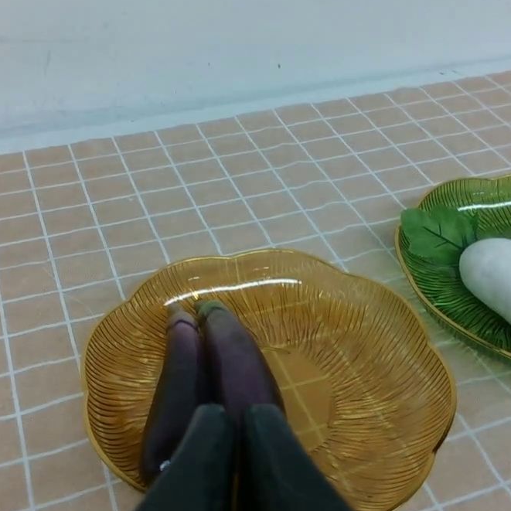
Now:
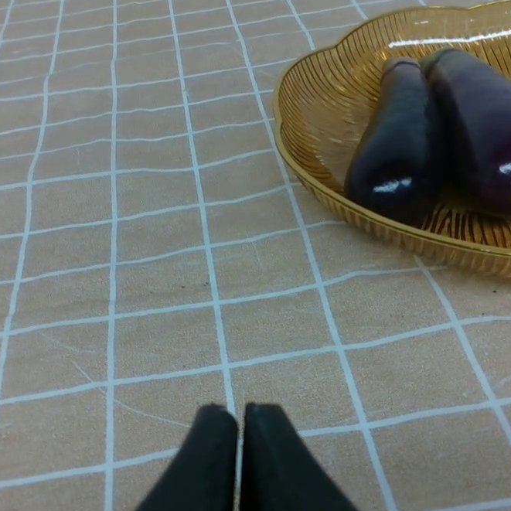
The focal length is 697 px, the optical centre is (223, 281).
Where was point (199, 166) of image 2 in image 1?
[21, 412]
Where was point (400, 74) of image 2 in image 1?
[179, 334]
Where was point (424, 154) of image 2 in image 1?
hidden
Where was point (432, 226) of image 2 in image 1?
hidden
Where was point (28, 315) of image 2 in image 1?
out of view
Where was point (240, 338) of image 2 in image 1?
out of view
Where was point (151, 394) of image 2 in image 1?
out of view
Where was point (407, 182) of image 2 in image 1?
hidden
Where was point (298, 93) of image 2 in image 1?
[100, 349]
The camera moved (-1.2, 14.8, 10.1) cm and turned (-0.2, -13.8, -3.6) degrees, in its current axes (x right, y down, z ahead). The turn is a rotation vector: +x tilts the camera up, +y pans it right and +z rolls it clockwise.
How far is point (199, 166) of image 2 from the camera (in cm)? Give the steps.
In image 1: (21, 412)
Lens distortion: small
Without the rotation = (21, 412) rotated by (0.2, 13.8, 3.6) degrees = (187, 397)
Disparity in y = 397 - 166 = 231 px
Pixels from centre = 397 - 281 = 116 px
Depth = (focal length * move down - pixels from centre * move ahead) / disparity = (697 * 14.8 - 116 * 10.1) / 231 = (10315.6 - 1171.6) / 231 = 9144 / 231 = 39.6 cm
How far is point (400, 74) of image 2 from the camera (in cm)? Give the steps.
In image 1: (179, 334)
Lens distortion: small
Without the rotation = (179, 334) rotated by (0.2, 13.8, 3.6) degrees = (345, 335)
Disparity in y = 335 - 74 = 261 px
Pixels from centre = 335 - 281 = 54 px
Depth = (focal length * move down - pixels from centre * move ahead) / disparity = (697 * 14.8 - 54 * 10.1) / 261 = (10315.6 - 545.4) / 261 = 9770.2 / 261 = 37.4 cm
